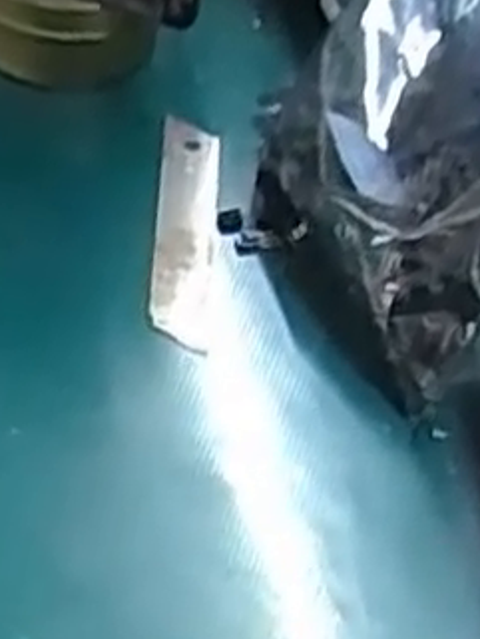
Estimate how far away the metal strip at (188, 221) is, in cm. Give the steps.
Edge pixels: (192, 125), (178, 344)
Real size ≈ 6.6 cm
Size in the image = √((192 - 178)² + (344 - 125)²) = 219 px
Focal length ≈ 1390 px
Distance = focal length × real size / size in the image = 1390 × 6.6 / 219 = 41.9 cm
